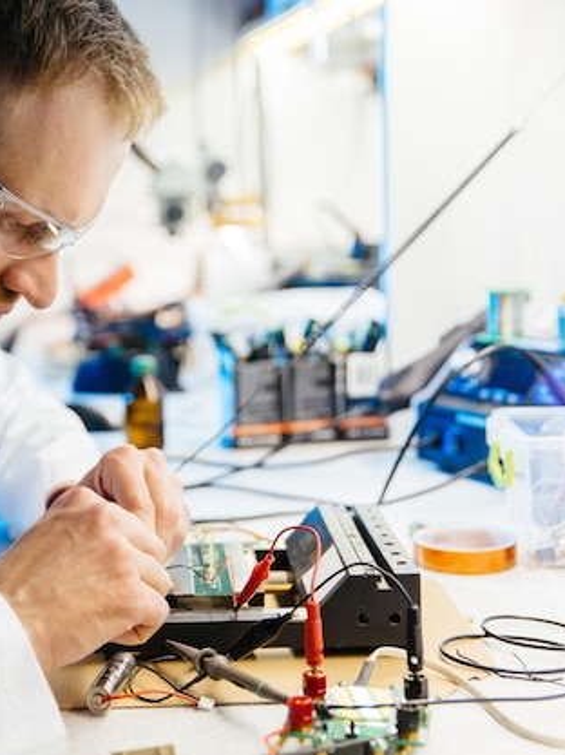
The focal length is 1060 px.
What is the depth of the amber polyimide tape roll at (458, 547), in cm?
130.8
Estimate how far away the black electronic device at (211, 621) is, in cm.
103.1
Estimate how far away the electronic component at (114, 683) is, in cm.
97.0
